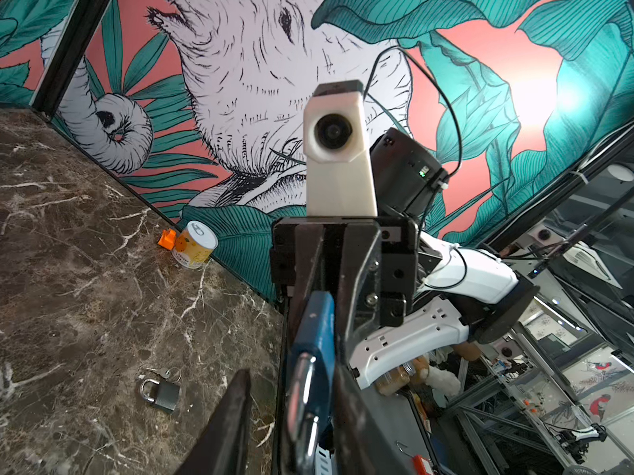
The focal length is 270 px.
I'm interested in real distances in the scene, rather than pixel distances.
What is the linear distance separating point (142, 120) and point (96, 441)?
1.933ft

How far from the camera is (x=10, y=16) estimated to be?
0.389m

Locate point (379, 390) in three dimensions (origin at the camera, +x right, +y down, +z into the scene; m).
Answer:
(0.176, 0.417, 0.815)

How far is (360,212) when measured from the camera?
7.11 inches

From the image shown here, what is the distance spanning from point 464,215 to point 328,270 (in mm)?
685

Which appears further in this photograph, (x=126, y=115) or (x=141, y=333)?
(x=126, y=115)

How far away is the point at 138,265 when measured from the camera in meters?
0.449

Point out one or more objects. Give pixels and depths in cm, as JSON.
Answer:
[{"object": "steel shackle", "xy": [300, 395], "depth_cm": 8.6}]

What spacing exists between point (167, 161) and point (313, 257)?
62.6 cm

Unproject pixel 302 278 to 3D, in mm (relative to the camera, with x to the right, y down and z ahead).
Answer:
(-9, 20, 143)

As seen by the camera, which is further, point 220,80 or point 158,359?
point 220,80

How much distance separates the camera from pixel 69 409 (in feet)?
0.859

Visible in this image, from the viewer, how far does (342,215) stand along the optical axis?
0.183 meters

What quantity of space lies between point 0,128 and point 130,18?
0.320 metres

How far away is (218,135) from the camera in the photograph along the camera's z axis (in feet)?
1.993

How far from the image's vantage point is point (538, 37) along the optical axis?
58.2cm

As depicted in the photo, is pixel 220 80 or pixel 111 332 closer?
pixel 111 332

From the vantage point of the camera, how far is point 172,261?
52.0 cm
